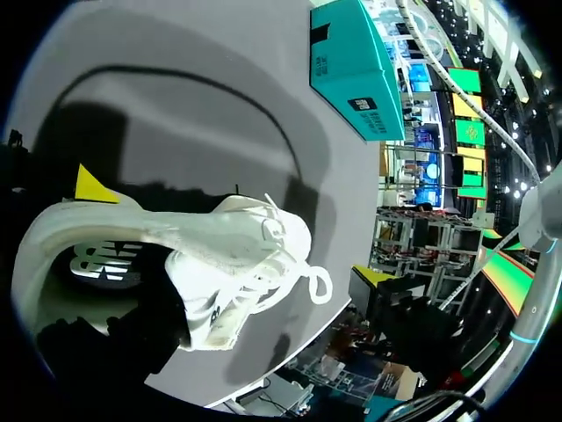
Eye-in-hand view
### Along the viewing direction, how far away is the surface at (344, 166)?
43.9 cm.

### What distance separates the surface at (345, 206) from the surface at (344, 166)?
10.3 cm.

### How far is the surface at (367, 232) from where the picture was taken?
69.4 cm.

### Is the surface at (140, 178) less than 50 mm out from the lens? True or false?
False.

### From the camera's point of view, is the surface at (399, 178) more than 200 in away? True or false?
False.

